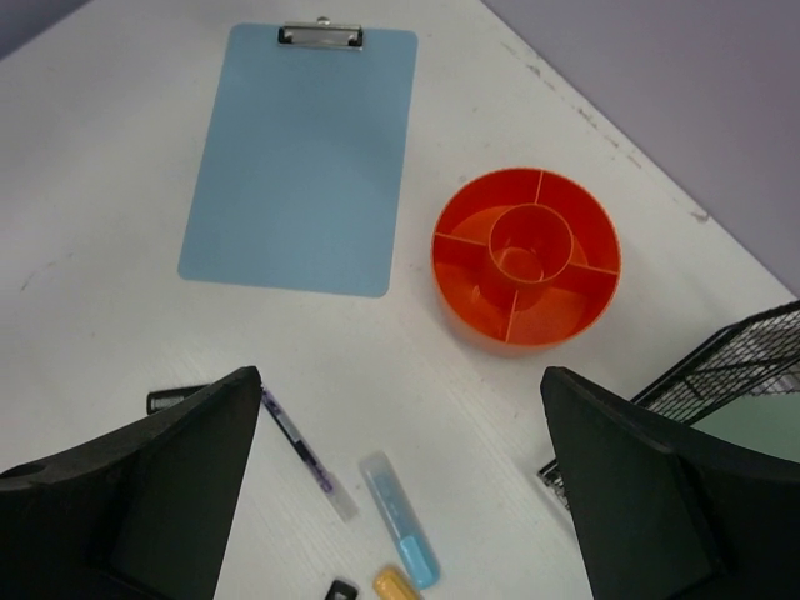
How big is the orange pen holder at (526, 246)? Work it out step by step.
Actual size ≈ 15.6 cm
Opposite edges: (437, 282), (615, 233)
Apparent size = √((615 − 437)² + (282 − 233)²) = 185 px
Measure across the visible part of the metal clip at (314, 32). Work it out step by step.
Actual size ≈ 9.7 cm
Opposite edges: (279, 30), (363, 35)
Apparent size = √((363 − 279)² + (35 − 30)²) = 84 px
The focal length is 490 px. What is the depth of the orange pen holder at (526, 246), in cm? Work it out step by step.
Depth = focal length × actual size / apparent size = 490 × 15.6 / 185 = 41.3 cm
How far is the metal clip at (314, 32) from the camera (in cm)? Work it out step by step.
Depth = focal length × actual size / apparent size = 490 × 9.7 / 84 = 56.6 cm
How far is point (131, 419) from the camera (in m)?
0.466
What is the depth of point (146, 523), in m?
0.084
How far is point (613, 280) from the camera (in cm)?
37.9
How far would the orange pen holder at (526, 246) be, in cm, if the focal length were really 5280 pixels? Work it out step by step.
Depth = focal length × actual size / apparent size = 5280 × 15.6 / 185 = 445.2 cm
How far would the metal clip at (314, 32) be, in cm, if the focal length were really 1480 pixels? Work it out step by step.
Depth = focal length × actual size / apparent size = 1480 × 9.7 / 84 = 170.9 cm
